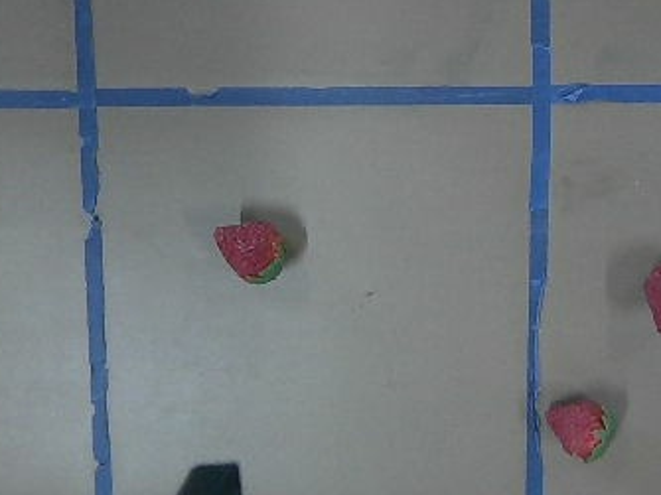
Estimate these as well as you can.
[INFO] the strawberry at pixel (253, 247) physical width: 0.030 m
